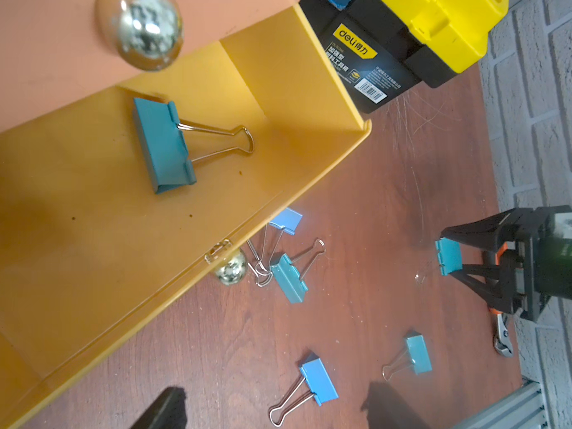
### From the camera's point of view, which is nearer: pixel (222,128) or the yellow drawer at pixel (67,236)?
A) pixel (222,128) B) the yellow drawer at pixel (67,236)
B) the yellow drawer at pixel (67,236)

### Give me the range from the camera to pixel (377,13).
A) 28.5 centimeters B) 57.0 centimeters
A) 28.5 centimeters

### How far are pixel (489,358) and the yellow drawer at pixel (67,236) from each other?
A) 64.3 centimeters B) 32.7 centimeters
A) 64.3 centimeters

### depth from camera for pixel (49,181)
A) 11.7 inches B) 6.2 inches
B) 6.2 inches

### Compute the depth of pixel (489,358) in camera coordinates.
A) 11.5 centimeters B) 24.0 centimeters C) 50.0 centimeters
C) 50.0 centimeters

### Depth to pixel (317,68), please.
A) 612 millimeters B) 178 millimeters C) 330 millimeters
B) 178 millimeters

